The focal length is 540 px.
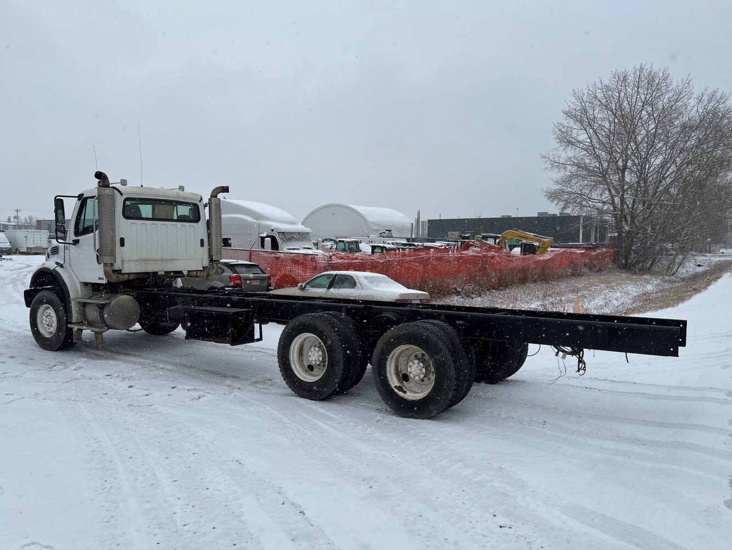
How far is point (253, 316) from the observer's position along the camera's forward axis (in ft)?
24.7

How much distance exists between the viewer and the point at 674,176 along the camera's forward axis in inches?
1338

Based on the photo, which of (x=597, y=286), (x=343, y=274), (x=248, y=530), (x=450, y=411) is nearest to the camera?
(x=248, y=530)

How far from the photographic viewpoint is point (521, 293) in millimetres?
18470

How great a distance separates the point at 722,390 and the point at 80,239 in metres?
9.60

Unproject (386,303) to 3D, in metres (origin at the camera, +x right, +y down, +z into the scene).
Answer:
(0.27, 0.37, 7.04)

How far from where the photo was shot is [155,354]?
30.7 feet

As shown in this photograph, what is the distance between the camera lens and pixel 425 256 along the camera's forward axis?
1771 cm

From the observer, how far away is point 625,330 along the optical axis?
510 centimetres

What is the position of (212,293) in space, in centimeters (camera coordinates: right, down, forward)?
(-242, 30, 851)

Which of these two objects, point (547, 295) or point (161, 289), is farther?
point (547, 295)

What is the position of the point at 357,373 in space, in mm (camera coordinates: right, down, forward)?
(-106, 1198, 6536)

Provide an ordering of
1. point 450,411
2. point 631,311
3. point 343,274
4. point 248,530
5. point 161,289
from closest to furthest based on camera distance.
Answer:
point 248,530 < point 450,411 < point 161,289 < point 343,274 < point 631,311

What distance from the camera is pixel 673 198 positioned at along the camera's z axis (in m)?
34.4

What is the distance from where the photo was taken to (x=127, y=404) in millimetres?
6257

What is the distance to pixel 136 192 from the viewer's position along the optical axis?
8.81 metres

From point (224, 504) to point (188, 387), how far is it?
3.57 metres

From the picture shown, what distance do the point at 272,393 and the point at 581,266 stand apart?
25.3 meters

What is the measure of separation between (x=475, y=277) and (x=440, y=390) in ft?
44.9

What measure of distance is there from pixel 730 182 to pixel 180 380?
44.2 metres

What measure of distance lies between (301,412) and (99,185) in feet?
16.7

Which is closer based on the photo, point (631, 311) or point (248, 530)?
point (248, 530)
